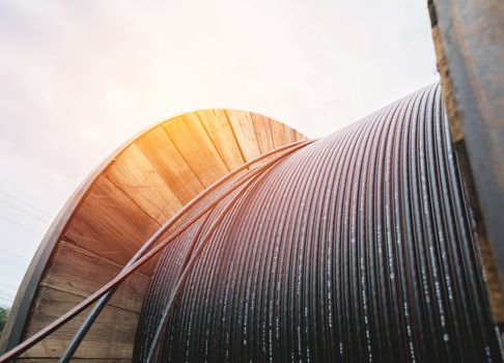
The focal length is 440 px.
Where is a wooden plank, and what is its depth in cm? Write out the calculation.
Position in the image: (98, 336)
Endpoints: (28, 318), (134, 338)
Size in pixels = √((134 - 28)² + (338 - 318)²) = 108 px
Actual size ≈ 38.0 cm
Distance from the camera = focal length · actual size / size in pixels = 440 · 38.0 / 108 = 154.8 cm
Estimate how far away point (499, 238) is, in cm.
61.7
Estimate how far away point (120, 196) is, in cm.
172.1
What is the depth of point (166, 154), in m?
1.849
